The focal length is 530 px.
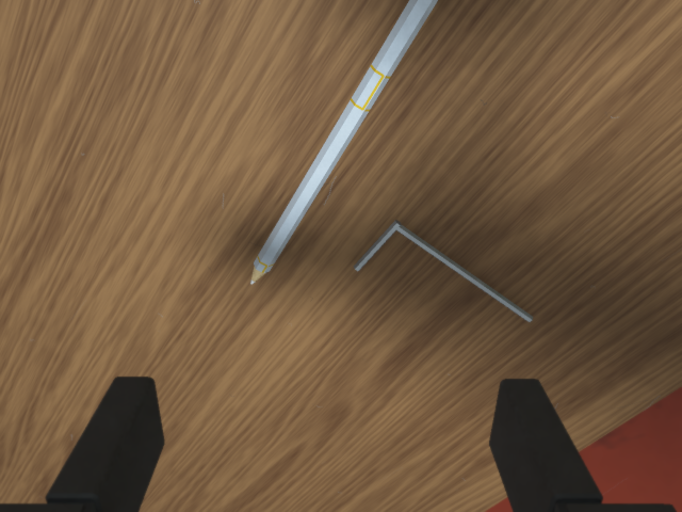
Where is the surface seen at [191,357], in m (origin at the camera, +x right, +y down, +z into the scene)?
(-0.068, 0.046, 0.240)

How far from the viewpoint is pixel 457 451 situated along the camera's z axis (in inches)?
10.22

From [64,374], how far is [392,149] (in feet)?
0.627

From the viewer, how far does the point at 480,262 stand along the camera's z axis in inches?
7.92

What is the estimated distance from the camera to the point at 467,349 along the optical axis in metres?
0.224

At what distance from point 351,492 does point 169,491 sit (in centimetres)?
10.3

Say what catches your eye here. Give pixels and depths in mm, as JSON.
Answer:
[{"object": "hex key", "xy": [443, 259], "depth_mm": 199}, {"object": "pencil", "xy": [344, 130], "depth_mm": 171}]

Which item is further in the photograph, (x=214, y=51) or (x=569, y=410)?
(x=569, y=410)

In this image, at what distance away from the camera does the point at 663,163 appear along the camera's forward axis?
0.175 meters

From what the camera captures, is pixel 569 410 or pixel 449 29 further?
pixel 569 410

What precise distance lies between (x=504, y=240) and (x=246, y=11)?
0.118 meters

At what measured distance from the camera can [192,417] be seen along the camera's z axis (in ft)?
0.858

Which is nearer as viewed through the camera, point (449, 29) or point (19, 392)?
point (449, 29)

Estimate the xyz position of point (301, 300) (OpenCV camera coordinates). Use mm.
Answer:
(-17, 18, 217)

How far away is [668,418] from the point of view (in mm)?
238

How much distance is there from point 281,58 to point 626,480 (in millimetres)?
256

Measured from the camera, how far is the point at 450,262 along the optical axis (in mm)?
199

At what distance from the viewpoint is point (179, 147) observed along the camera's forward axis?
0.609 ft
